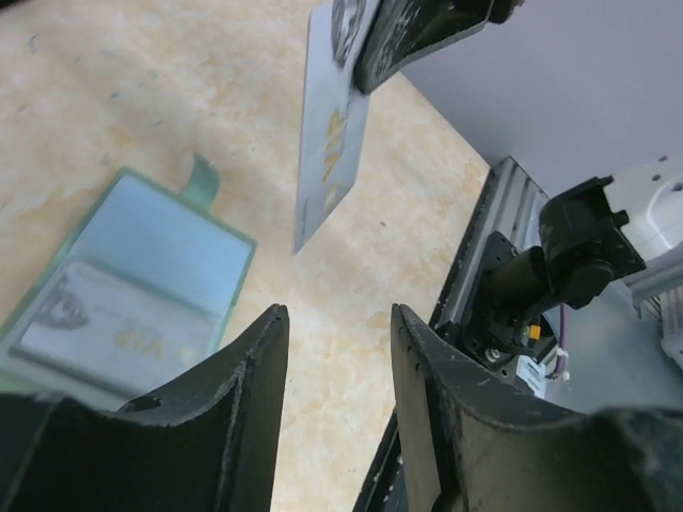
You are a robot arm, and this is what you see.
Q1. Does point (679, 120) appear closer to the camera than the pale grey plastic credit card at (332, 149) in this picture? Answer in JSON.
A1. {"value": false}

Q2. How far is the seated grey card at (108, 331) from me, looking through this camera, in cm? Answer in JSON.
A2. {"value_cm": 23.6}

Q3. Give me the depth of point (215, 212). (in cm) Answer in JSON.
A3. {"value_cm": 33.2}

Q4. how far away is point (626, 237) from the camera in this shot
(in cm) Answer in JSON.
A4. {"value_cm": 37.0}

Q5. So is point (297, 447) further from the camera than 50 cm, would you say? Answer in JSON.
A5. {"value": false}

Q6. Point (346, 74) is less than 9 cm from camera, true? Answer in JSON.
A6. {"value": false}

